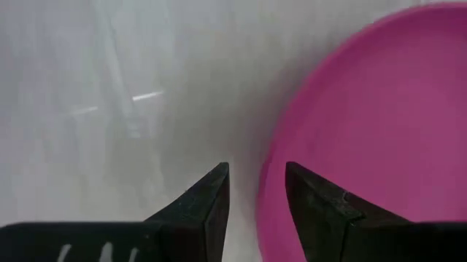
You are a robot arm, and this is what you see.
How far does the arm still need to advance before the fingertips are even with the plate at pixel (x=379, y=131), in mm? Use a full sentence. Moving straight along its axis, the tool tip reaches the level of the plate at pixel (x=379, y=131) after 48 millimeters.
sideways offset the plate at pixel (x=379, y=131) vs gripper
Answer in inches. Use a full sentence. Centering the tool tip on the plate at pixel (x=379, y=131) calls for a sideways translation of 3.3 inches right.
